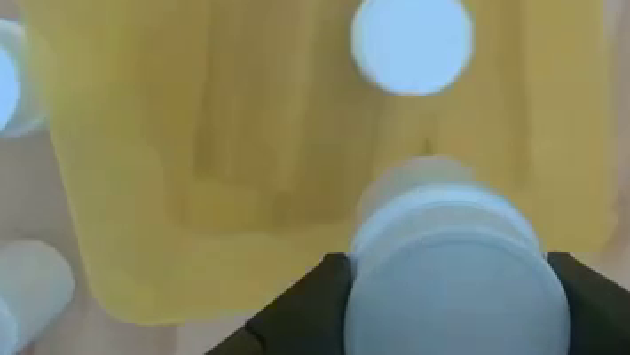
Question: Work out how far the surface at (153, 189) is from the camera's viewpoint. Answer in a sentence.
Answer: The surface at (153, 189) sits about 27.0 cm away.

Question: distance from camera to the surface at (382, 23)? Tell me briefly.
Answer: Maybe 17.9 cm.

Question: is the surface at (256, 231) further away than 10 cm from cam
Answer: Yep.

